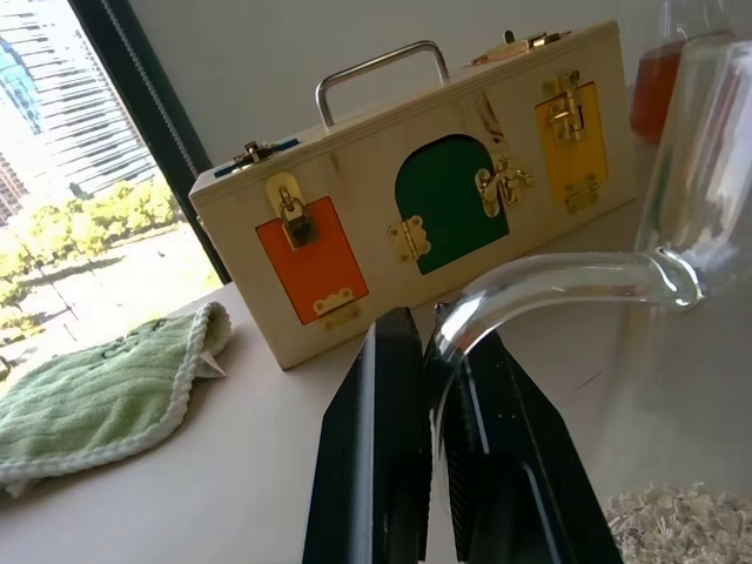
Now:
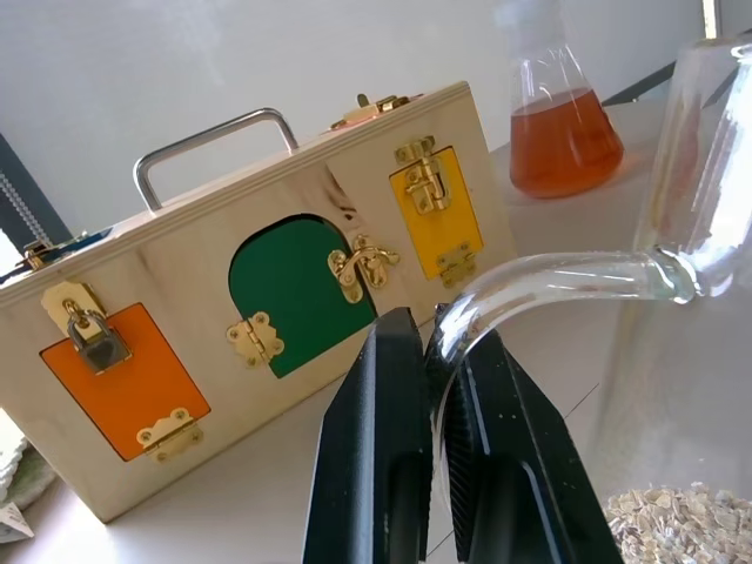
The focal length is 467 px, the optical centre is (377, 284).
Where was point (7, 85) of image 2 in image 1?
[171, 18]
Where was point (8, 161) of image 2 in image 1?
[167, 87]
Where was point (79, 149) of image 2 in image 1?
[224, 78]
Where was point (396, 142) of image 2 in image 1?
[546, 75]
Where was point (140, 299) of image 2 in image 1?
[329, 193]
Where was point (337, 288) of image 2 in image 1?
[480, 202]
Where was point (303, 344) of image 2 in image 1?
[446, 248]
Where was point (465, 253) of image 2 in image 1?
[591, 183]
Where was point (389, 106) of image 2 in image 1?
[540, 42]
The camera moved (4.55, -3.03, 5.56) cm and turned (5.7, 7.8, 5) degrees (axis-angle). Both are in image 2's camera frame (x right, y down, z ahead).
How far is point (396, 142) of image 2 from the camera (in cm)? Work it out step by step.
Match in image 1: (546, 75)
Lens distortion: small
Without the rotation = (546, 75) rotated by (-5.7, -7.8, -5) degrees = (457, 125)
Shift in x = 457 - 396 = 61 px
Pixels from centre = 457 - 377 = 80 px
Depth = (focal length · move right - pixels from centre · move ahead) / shift = (467 · 4.55 - 80 · 5.56) / 61 = (2124.85 - 444.8) / 61 = 1680.05 / 61 = 27.5 cm
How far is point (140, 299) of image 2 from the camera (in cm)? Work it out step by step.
Match in image 1: (329, 193)
Lens distortion: small
Without the rotation = (329, 193) rotated by (-5.7, -7.8, -5) degrees = (259, 246)
Shift in x = 259 - 140 = 119 px
Pixels from centre = 259 - 377 = -118 px
Depth = (focal length · move right - pixels from centre · move ahead) / shift = (467 · 4.55 - (-118) · 5.56) / 119 = (2124.85 - (-656.08)) / 119 = 2780.93 / 119 = 23.4 cm
